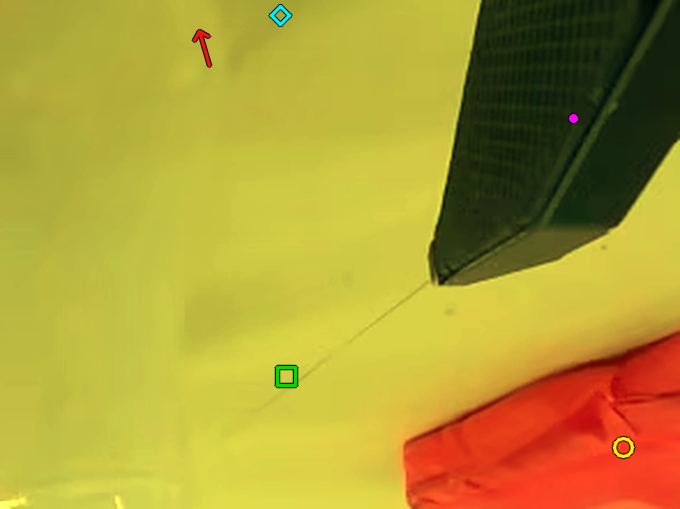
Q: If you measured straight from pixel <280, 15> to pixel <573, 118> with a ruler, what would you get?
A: 17.1 centimetres.
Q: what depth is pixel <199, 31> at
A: 22.8 centimetres.
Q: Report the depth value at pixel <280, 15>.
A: 23.0 centimetres.
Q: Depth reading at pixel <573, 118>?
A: 7.0 centimetres.
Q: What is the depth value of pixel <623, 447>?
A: 49.5 centimetres.
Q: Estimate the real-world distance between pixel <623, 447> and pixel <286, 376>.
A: 18.0 centimetres.
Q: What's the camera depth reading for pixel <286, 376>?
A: 46.6 centimetres.
